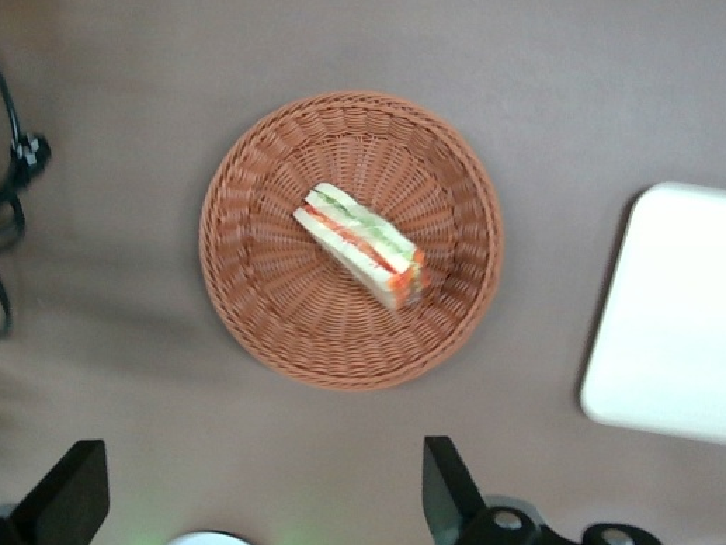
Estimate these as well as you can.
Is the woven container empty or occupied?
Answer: Occupied
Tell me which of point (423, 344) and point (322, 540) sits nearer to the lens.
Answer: Point (423, 344).
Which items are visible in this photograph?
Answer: A sandwich in a round wicker basket, a white object with rounded corners, a black cable and parts of a black gripper are visible on a grey surface.
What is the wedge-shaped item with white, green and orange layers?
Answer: A sandwich
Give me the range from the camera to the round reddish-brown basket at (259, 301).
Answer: 22.5 inches.
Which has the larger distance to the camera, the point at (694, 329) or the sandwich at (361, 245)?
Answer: The point at (694, 329).
